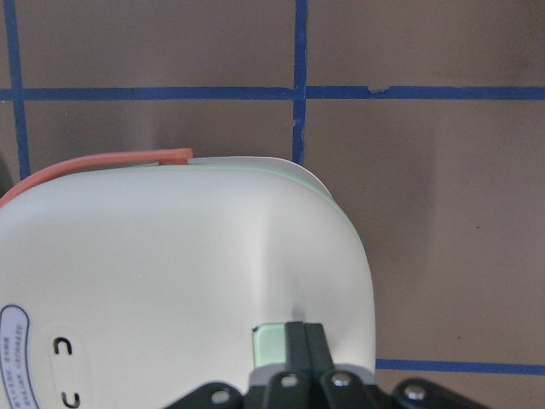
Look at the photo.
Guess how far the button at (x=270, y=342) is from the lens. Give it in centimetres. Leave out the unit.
15.8
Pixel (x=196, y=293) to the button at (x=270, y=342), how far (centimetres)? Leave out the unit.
3.6
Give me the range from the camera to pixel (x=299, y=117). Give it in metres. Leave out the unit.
0.321
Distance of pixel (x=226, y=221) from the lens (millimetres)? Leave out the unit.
160
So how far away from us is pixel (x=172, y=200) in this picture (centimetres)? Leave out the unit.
16.5
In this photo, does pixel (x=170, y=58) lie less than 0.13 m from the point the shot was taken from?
no
